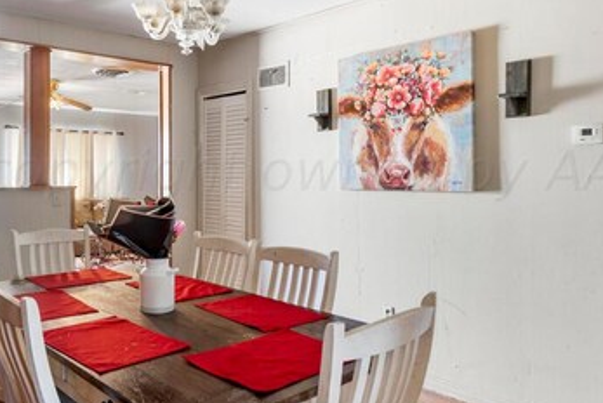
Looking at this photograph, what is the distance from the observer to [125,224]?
6.27 ft

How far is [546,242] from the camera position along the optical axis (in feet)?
9.10

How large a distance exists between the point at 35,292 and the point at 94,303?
33 centimetres

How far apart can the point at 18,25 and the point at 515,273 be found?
3384 mm

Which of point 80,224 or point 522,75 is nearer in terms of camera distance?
point 522,75

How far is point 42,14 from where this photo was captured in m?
3.29

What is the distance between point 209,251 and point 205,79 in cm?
212

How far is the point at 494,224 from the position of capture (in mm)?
2922

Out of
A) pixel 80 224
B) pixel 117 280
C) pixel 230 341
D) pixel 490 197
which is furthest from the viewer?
pixel 80 224

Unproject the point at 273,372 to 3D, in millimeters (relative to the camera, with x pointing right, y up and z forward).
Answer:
(-83, -449, 1406)

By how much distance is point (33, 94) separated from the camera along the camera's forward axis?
11.0 ft

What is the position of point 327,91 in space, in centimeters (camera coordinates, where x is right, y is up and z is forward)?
(15, 74, 352)

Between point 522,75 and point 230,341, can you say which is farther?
point 522,75

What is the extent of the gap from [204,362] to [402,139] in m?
2.07

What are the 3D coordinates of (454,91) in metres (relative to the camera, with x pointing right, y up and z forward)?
(0.79, 0.60, 2.94)

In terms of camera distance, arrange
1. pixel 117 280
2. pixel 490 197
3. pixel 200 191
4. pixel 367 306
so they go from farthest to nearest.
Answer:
1. pixel 200 191
2. pixel 367 306
3. pixel 490 197
4. pixel 117 280

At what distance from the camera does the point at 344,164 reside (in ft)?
11.3

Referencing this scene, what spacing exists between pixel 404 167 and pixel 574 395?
135cm

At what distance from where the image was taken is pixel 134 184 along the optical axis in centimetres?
865

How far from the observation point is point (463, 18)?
294 cm

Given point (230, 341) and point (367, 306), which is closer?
point (230, 341)

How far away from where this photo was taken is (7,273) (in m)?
3.33

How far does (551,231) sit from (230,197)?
230 centimetres
